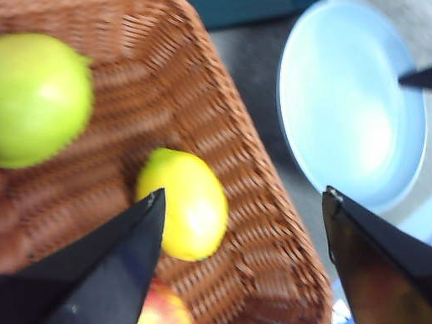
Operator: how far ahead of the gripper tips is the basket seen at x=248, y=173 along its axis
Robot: 14.9 centimetres
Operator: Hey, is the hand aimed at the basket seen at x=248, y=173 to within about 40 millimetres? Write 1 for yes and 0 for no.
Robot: 0
